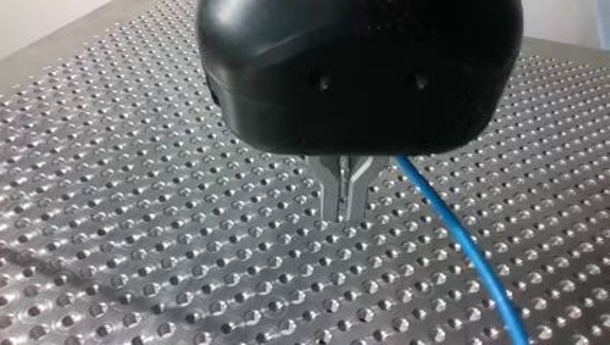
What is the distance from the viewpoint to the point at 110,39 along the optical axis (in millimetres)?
488

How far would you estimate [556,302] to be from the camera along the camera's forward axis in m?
0.270

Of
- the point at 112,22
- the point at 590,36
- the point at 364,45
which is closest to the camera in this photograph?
the point at 364,45

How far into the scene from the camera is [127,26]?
51.9cm

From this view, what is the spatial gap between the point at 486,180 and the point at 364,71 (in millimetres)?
308

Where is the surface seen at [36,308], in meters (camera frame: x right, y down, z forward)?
(-0.146, 0.068, 0.235)

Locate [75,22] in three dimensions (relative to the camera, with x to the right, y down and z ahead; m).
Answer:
(-0.274, -0.188, 0.516)

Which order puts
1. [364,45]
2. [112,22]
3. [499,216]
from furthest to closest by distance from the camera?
[112,22]
[499,216]
[364,45]

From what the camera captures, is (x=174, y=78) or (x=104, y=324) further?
(x=174, y=78)

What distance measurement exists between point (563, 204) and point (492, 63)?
1.020 feet

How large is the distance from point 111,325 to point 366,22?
220mm

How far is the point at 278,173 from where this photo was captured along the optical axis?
0.339 m

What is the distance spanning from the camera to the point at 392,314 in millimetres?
253

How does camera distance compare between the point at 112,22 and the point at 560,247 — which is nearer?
the point at 560,247

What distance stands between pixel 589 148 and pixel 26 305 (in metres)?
0.456

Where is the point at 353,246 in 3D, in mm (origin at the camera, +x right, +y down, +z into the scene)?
(29, 42, 289)

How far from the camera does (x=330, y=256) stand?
0.920 ft

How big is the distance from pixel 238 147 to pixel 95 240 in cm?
13.0

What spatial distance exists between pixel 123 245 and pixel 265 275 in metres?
0.091

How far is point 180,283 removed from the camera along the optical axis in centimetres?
25.5

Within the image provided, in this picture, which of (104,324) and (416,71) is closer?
(416,71)

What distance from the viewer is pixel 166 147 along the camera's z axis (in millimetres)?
351

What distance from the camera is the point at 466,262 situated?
28.8 cm
